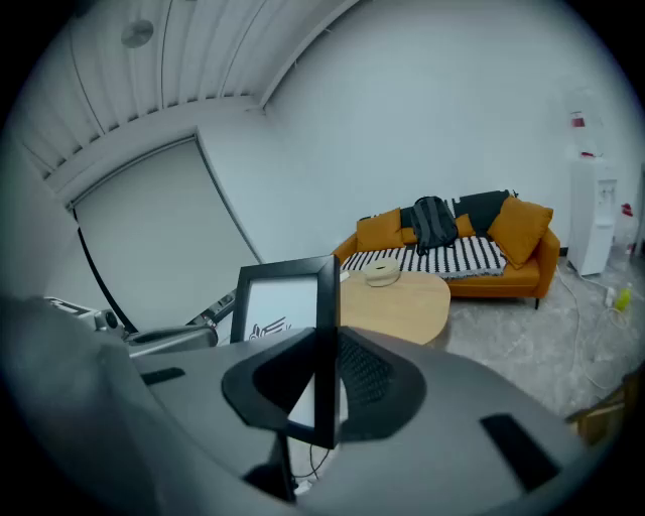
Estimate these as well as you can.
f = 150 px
Input: The surface at (447,200) — depth?
A. 108.4 centimeters B. 211.3 centimeters C. 411.9 centimeters
Output: A
Input: How much farther off is the surface at (466,242) than the surface at (288,263)?
A. 346.5 centimeters B. 77.0 centimeters C. 36.3 centimeters D. 163.4 centimeters
Output: B
Input: Which is more close to camera, the surface at (276,138) or the surface at (256,315)?
A. the surface at (256,315) B. the surface at (276,138)
Output: A
Input: Next: the surface at (361,220) or the surface at (381,122), which is closer to the camera?
A. the surface at (381,122) B. the surface at (361,220)
Output: A
Input: The surface at (361,220) is how far from the surface at (447,200)?
A. 165.1 centimeters B. 52.5 centimeters C. 93.1 centimeters
Output: C
